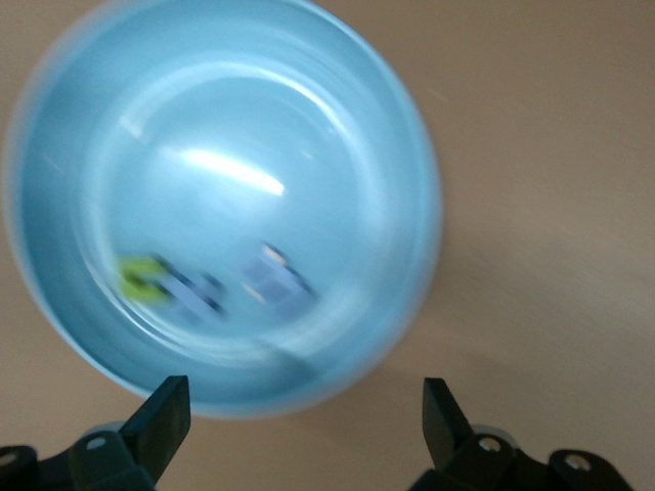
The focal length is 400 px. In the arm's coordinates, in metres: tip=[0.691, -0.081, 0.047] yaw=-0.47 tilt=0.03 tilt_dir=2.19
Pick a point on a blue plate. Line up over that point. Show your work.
Blue plate: pixel (409, 184)
Where the gripper would land: (311, 371)
Error right in the picture: about 0.047 m
Error up in the picture: about 0.090 m
Picture right, in the arm's axes = (cos(yaw), sin(yaw)) = (cos(-0.47), sin(-0.47)) = (0.892, -0.453)
Picture up, in the arm's axes = (-sin(yaw), cos(yaw)) = (0.453, 0.892)
Move = error right * picture right + error up * picture up = 0.047 * (0.892, -0.453) + 0.090 * (0.453, 0.892) = (0.083, 0.059) m
New position = tip + move = (0.691, -0.081) + (0.083, 0.059) = (0.774, -0.022) m
Length of the move = sqrt(0.083^2 + 0.059^2) = 0.102 m
Already lined up (within 0.02 m)? 0.102 >= 0.02, so no
